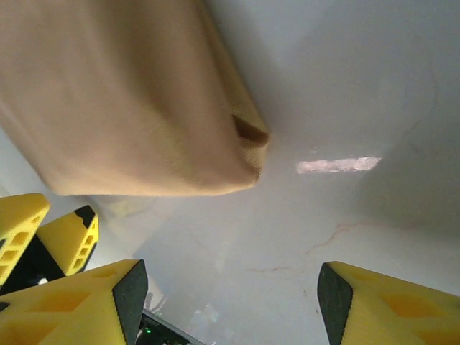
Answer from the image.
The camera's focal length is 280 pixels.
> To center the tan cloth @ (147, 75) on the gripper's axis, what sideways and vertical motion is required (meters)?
left by 0.026 m / up by 0.060 m
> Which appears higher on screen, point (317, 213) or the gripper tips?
point (317, 213)
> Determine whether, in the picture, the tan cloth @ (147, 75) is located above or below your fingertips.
above
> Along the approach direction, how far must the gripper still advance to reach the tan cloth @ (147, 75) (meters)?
0.020 m
